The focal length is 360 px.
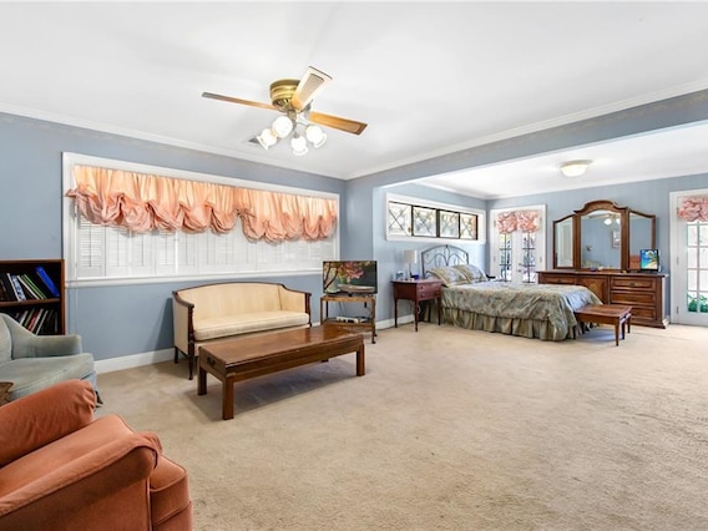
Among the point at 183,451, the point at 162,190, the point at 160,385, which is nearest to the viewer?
the point at 183,451

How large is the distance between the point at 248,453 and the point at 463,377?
2.21 metres

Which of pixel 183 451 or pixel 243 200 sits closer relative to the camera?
pixel 183 451

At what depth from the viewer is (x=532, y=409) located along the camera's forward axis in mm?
2832

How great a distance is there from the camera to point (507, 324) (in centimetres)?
550

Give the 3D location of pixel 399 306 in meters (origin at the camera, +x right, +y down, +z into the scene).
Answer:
(0.80, 0.71, 6.29)

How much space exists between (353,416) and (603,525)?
5.10ft

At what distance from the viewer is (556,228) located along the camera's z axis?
293 inches

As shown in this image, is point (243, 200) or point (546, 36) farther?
point (243, 200)

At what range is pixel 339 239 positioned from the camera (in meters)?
6.00

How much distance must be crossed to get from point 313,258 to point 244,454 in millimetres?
3674

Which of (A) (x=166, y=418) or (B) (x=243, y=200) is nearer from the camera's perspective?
(A) (x=166, y=418)

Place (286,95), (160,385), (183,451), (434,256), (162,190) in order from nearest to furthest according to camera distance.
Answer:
(183,451)
(286,95)
(160,385)
(162,190)
(434,256)

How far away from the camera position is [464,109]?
337 cm

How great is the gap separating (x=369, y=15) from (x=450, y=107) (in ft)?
4.97

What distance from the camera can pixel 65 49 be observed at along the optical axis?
92.3 inches

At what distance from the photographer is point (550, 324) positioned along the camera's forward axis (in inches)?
200

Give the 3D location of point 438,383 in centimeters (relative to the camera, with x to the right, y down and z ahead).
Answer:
(79, 111, 339)

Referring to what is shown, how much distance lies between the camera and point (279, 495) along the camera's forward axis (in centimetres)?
183

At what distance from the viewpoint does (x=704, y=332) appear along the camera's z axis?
552cm

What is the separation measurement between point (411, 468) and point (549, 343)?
370cm

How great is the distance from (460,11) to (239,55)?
4.72 ft

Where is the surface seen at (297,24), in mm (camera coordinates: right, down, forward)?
(-340, -1440, 2122)
